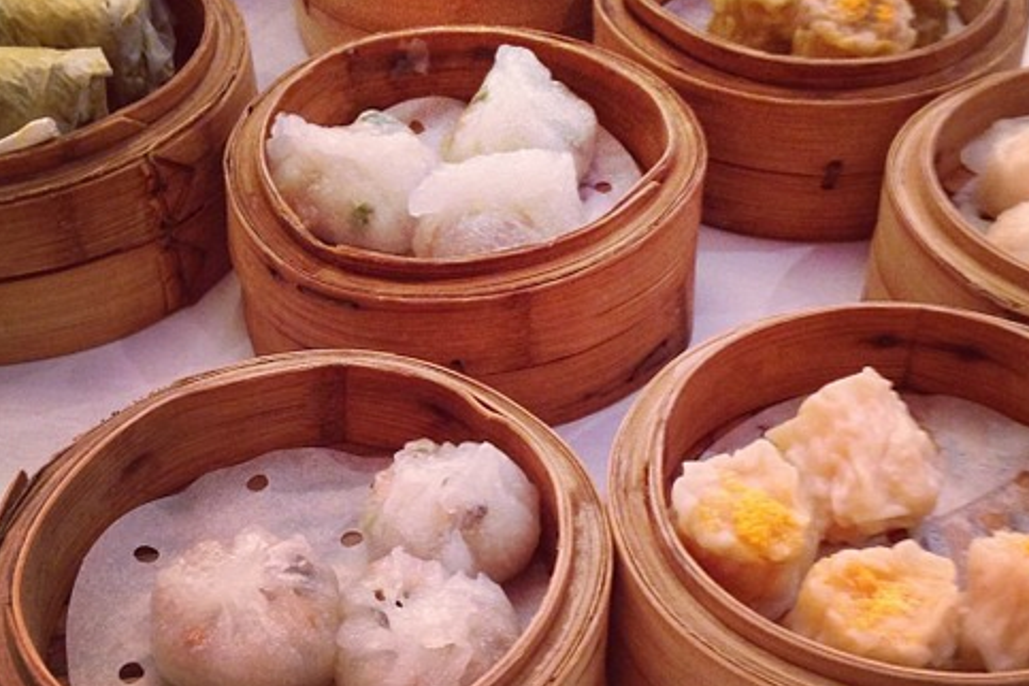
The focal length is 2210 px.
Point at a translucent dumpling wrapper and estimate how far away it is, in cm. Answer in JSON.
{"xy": [246, 623], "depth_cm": 60.1}
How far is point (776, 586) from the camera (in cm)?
62.7
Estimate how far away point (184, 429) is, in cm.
66.5
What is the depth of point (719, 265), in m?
0.808
